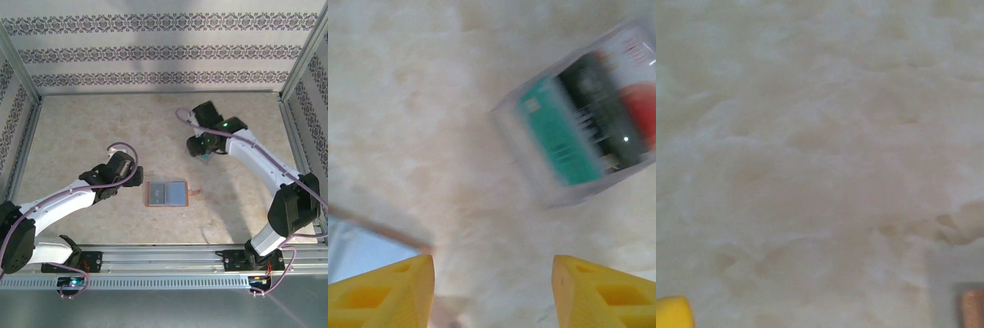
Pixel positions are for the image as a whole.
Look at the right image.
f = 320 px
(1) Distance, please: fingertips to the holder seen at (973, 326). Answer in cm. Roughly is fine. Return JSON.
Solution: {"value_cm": 12}
